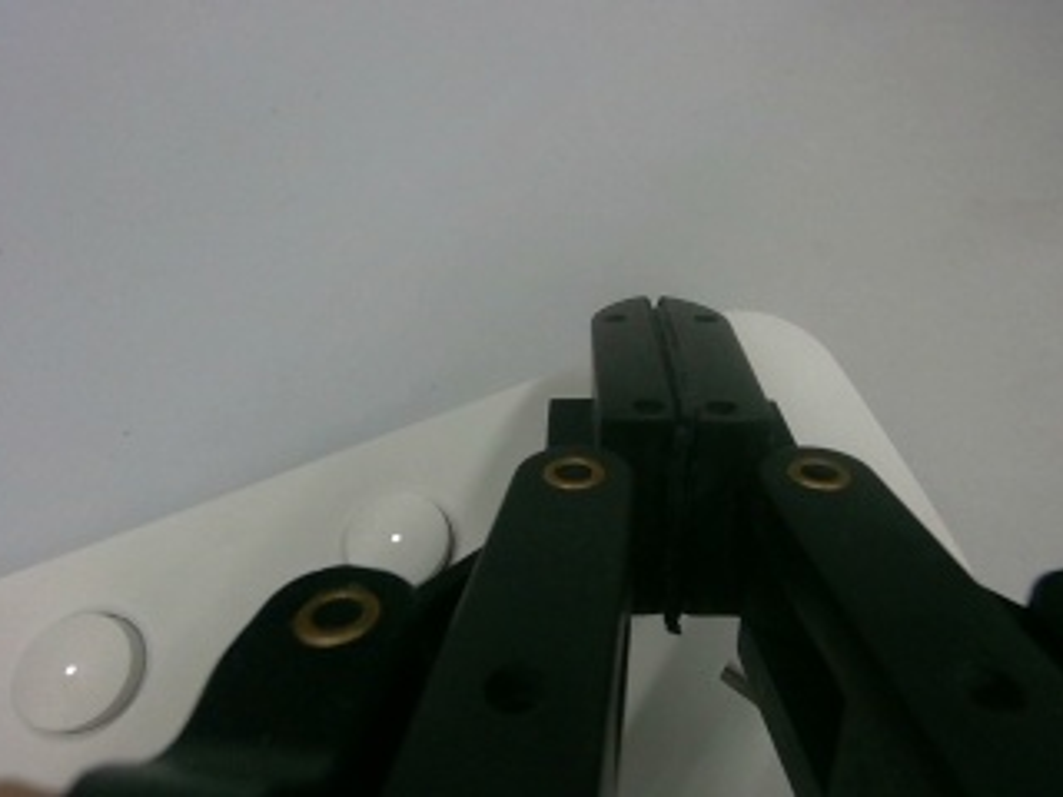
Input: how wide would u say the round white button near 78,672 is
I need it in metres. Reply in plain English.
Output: The width across the round white button near 78,672 works out to 0.016 metres.
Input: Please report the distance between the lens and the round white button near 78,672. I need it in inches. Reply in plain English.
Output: The round white button near 78,672 appears at a camera distance of 3.6 inches.
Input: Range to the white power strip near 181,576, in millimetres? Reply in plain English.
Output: From where the picture was taken, the white power strip near 181,576 is about 100 millimetres away.
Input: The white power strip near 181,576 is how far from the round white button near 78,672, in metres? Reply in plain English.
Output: As the crow flies, the round white button near 78,672 to the white power strip near 181,576 is 0.016 metres.
